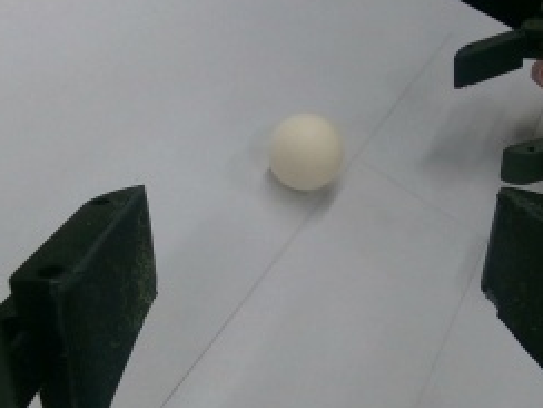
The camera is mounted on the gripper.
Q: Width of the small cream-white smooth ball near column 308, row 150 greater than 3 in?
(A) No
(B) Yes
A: (A) No
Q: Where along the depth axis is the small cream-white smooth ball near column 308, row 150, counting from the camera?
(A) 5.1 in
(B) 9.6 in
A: (B) 9.6 in
